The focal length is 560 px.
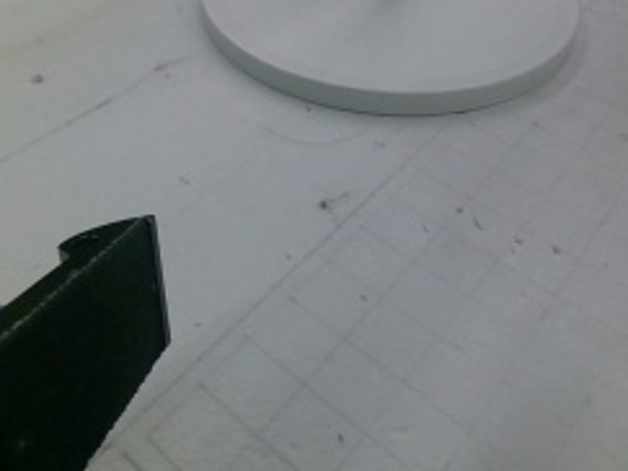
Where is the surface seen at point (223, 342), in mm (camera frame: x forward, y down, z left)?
(185, 34, 28)

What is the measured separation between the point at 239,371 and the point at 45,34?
218 mm

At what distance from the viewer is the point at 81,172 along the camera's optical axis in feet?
0.77

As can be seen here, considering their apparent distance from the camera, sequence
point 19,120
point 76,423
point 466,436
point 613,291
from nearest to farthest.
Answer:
point 76,423, point 466,436, point 613,291, point 19,120

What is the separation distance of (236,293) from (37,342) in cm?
12.9

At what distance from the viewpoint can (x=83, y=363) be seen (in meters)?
0.08

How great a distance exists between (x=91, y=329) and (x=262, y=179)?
15.7 centimetres

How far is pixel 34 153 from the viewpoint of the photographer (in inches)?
9.51

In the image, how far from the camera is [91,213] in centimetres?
22.1

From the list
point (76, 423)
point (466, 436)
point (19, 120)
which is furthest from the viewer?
point (19, 120)

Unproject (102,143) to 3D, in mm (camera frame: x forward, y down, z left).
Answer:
(245, -39, 88)

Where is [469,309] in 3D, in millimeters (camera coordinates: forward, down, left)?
(189, 25, -53)

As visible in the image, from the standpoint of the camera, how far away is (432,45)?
0.27m

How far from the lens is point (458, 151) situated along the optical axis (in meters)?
0.24

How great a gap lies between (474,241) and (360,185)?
0.05m

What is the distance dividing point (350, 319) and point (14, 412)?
132 mm

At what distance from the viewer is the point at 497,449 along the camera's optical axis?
6.30 inches

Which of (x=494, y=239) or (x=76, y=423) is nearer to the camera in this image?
(x=76, y=423)

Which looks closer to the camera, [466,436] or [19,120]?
[466,436]

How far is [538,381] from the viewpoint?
17.2 cm

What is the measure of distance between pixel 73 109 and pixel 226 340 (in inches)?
5.51

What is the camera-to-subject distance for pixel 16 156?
24.1 cm

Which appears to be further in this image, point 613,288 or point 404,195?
point 404,195
